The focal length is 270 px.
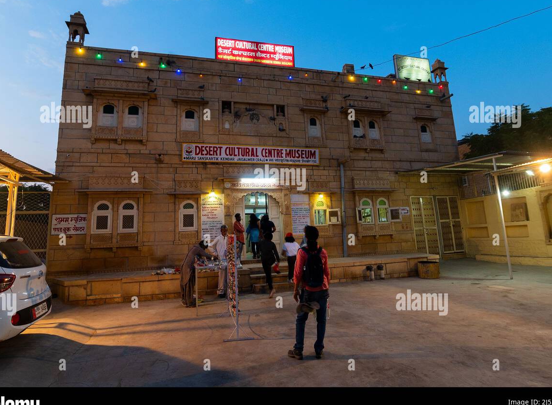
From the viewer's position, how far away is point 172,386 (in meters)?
3.31

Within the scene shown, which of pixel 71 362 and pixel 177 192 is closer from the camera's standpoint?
pixel 71 362

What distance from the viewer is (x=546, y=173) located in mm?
11281

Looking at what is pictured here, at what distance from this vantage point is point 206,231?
10841 mm

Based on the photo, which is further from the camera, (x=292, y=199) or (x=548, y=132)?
(x=548, y=132)

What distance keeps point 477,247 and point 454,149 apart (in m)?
5.20

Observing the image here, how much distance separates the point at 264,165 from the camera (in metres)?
11.7

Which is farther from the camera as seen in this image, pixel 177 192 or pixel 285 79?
pixel 285 79

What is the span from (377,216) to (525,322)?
7.71m

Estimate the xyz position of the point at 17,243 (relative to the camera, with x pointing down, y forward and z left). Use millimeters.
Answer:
(684, 4691, 4359)

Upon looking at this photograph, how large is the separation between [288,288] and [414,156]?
31.7 ft

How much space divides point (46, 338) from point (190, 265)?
9.98ft

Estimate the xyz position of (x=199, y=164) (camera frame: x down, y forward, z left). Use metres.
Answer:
(-1.54, 11.15, 3.12)

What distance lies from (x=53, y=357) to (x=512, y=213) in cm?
1682

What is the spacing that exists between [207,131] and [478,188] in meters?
13.5

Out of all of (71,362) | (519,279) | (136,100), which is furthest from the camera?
(136,100)

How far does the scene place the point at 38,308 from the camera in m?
4.40

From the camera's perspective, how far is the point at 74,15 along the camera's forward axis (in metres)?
11.2

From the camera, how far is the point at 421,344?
4.33 meters

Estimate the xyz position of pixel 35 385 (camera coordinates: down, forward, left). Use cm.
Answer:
(232, 354, 305)

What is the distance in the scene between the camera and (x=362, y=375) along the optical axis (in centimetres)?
334

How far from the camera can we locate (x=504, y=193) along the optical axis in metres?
13.1
